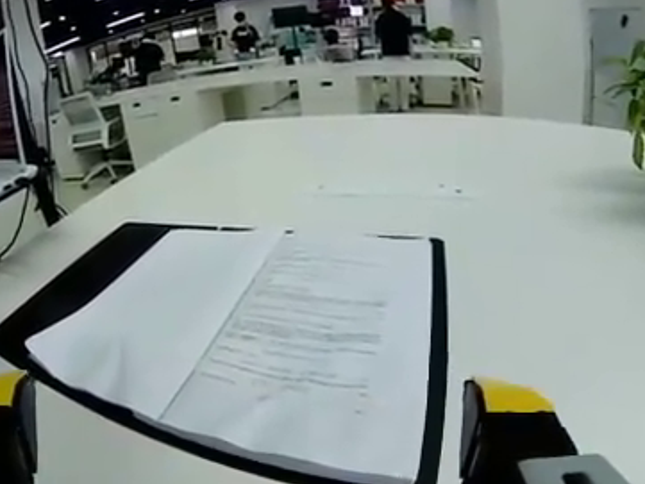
<question>What's the distance to point (208, 200) from the camera position?
A) 96 cm
B) 150 cm
C) 62 cm</question>
<answer>C) 62 cm</answer>
<question>What's the distance to point (108, 2) from the camera position?
A) 438 cm
B) 213 cm</question>
<answer>A) 438 cm</answer>
<question>What's the distance to point (276, 122) from the camera position?
A) 110 cm
B) 60 cm</question>
<answer>A) 110 cm</answer>
<question>What's the distance to point (436, 108) from the camera position?
A) 230 cm
B) 446 cm
C) 865 cm</question>
<answer>B) 446 cm</answer>
<question>What's the distance to point (113, 147) from the camera position?
A) 138 cm
B) 282 cm
C) 68 cm</question>
<answer>B) 282 cm</answer>
